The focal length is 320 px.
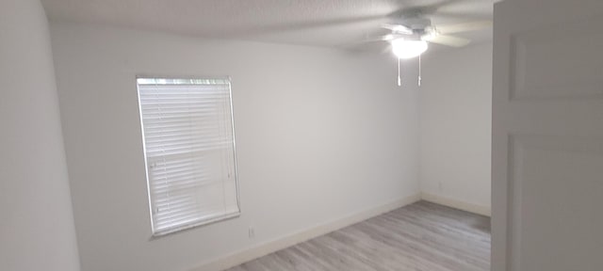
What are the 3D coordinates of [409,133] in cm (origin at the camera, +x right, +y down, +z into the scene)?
(162, -4, 476)

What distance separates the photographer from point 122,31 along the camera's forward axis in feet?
8.10

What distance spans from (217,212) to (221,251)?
1.28 ft

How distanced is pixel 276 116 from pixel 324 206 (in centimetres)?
130

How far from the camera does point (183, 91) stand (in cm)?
278

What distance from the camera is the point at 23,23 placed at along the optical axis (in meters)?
1.19

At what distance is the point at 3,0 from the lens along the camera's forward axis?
90 centimetres

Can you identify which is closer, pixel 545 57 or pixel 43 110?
pixel 545 57

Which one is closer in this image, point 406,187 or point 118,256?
point 118,256

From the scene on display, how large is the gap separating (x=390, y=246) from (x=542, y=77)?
2.72 m

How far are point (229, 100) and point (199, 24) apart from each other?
0.78m

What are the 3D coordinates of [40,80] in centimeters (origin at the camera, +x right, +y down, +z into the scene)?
(-122, -26, 148)

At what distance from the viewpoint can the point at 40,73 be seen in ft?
5.01

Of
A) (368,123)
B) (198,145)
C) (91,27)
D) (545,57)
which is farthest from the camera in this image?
(368,123)

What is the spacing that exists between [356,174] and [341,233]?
0.79 m

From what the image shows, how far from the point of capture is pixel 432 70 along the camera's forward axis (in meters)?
4.64

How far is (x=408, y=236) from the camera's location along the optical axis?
3.65 metres

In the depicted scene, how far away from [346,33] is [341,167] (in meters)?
1.70

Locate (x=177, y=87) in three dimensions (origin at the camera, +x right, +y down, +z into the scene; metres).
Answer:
(-1.07, -0.42, 2.74)

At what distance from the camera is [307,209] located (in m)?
3.68

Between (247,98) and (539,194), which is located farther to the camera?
(247,98)

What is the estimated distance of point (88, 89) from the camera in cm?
235

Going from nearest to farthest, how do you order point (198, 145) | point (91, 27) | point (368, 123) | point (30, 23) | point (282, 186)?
point (30, 23), point (91, 27), point (198, 145), point (282, 186), point (368, 123)
